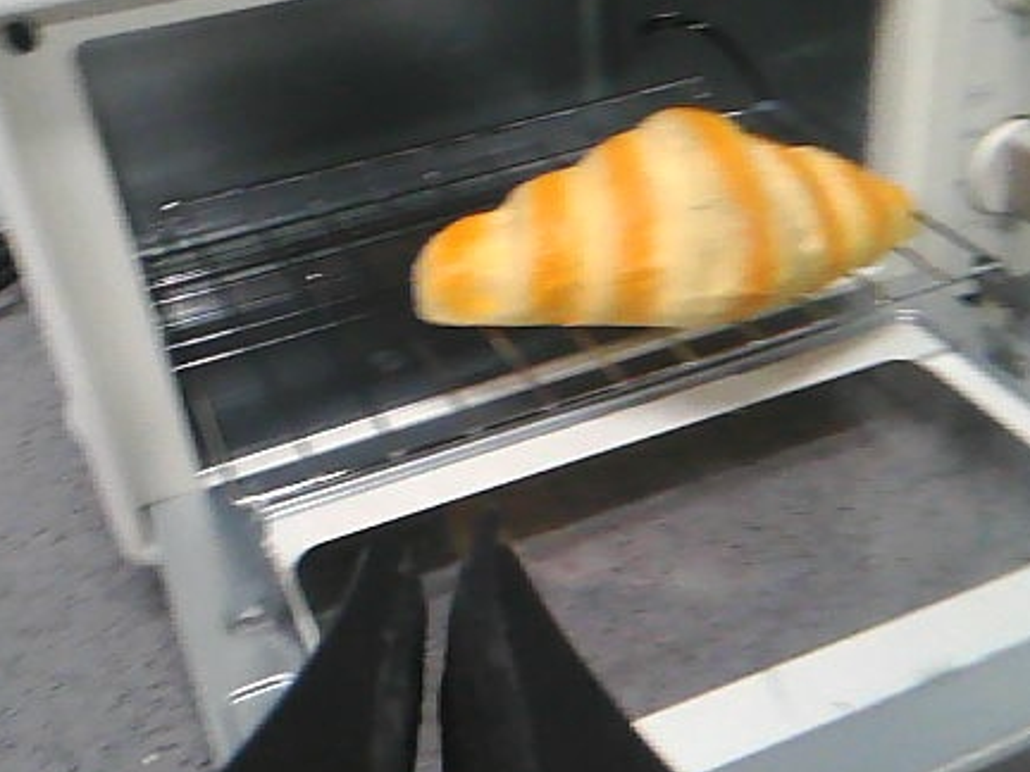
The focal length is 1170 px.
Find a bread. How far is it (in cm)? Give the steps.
Pixel: (692, 222)
Edge pixels: (473, 216), (909, 216)
Size in pixels = 909 − 473 = 436 px
True size ≈ 13.4 cm
Depth = focal length × true size ÷ size in pixels = 1170 × 13.4 ÷ 436 = 36.0 cm
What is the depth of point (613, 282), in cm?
33.2
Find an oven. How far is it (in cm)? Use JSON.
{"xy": [852, 544], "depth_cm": 36.8}
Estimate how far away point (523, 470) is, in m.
0.355
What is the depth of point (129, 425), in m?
0.327
